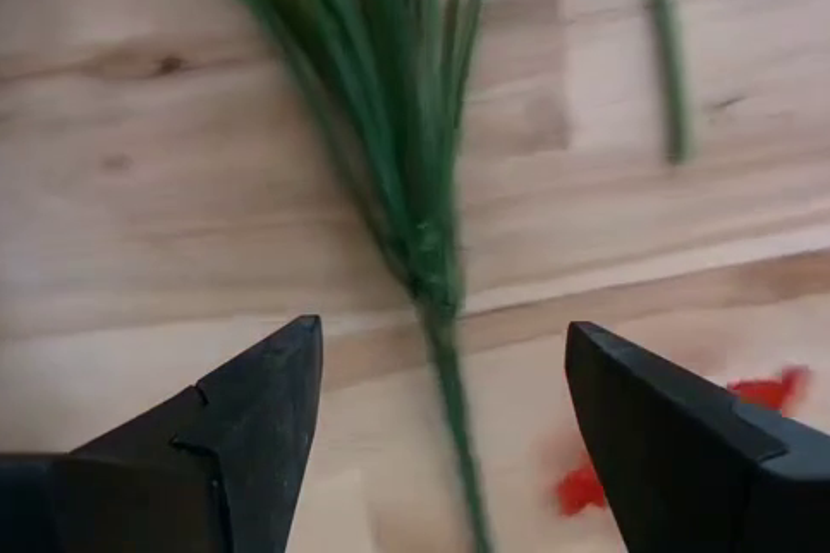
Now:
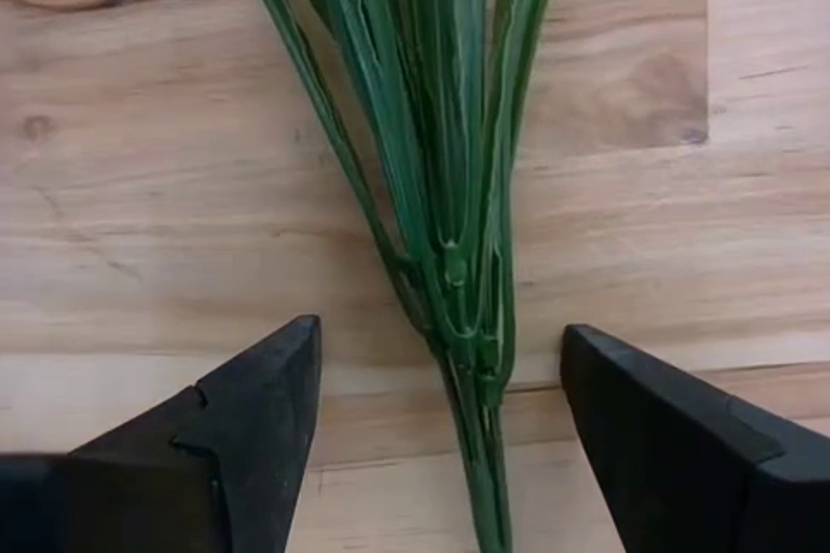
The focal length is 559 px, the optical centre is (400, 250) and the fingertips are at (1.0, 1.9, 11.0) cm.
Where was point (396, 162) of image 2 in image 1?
[386, 177]
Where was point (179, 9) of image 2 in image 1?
[219, 74]
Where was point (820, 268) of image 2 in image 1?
[638, 223]
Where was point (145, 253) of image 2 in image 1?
[199, 247]
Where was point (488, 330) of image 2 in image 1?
[443, 277]
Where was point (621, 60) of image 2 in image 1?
[516, 100]
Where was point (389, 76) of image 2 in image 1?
[381, 125]
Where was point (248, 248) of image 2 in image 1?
[275, 237]
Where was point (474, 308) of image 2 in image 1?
[440, 264]
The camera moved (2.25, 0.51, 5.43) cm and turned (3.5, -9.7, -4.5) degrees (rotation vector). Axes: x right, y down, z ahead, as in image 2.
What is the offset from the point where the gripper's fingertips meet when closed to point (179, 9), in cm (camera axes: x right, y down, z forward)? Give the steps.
In image 1: (219, 74)
Lens distortion: small
Corrected for the turn = (219, 74) rotated by (-3.5, 9.7, 4.5) degrees = (333, 107)
Parallax in x = 333 - 179 = 154 px
Pixels from centre = 333 - 400 = -67 px
Depth = (focal length · move right - pixels from centre · move ahead) / parallax = (559 · 2.25 - (-67) · 5.43) / 154 = (1257.75 - (-363.81)) / 154 = 1621.56 / 154 = 10.5 cm
Right of the camera = (x - centre x) · depth / focal length = (179 - 400) · 10.5 / 559 = -4.2 cm
Down from the camera = (y - centre y) · depth / focal length = (9 - 250) · 10.5 / 559 = -4.5 cm
Offset = (right, down, depth) - fingertips = (-4.2, -4.5, 10.5) - (1.0, 1.9, 11.0) = (-5.2, -6.4, -0.5) cm
Between the fingers? no
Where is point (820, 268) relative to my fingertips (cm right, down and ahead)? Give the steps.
In image 1: (638, 223)
Lens distortion: small
Corrected for the turn = (638, 223) rotated by (-3.5, 9.7, 4.5) degrees = (760, 281)
Parallax in x = 760 - 820 = -60 px
Pixels from centre = 760 - 400 = 360 px
Depth = (focal length · move right - pixels from centre · move ahead) / parallax = (559 · 2.25 - 360 · 5.43) / (-60) = (1257.75 - 1954.8) / (-60) = -697.05 / (-60) = 11.6 cm
Right of the camera ≈ 8.9 cm
Down from the camera ≈ 0.4 cm
Offset = (right, down, depth) - fingertips = (8.9, 0.4, 11.6) - (1.0, 1.9, 11.0) = (7.9, -1.5, 0.6) cm
Between the fingers? no
